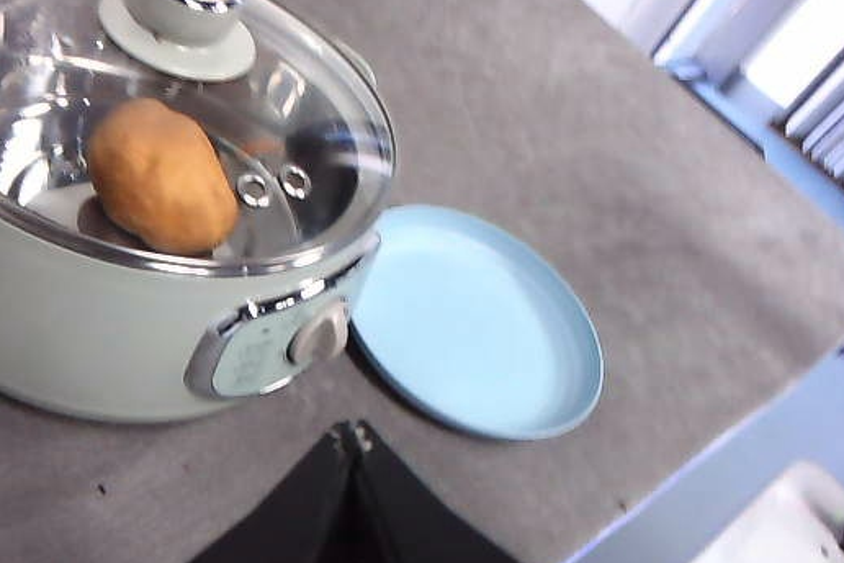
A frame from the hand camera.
Q1. If someone blew on the lid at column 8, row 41 from the side facing away from the middle of the photo, which way would it drift in the image, right or left?
a. left b. right
A1. b

Q2. In a copy of this image mirrored top-to-bottom, is the knob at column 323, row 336 to the left or right of the lid?
a. right b. left
A2. a

